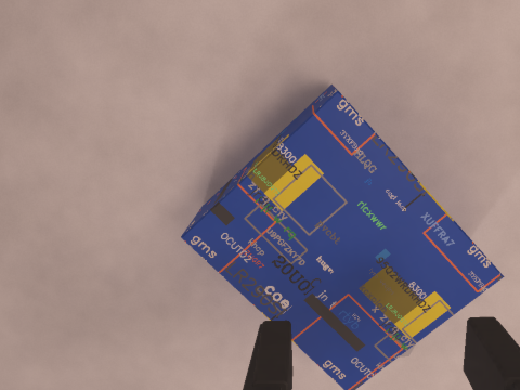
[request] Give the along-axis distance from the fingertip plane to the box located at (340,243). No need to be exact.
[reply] 7cm
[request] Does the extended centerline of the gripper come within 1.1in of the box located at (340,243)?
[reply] yes
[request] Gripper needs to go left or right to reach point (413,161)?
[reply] right
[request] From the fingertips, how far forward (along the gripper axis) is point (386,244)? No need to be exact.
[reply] 7cm
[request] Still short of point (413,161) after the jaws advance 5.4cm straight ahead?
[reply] yes
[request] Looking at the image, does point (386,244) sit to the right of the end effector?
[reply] yes
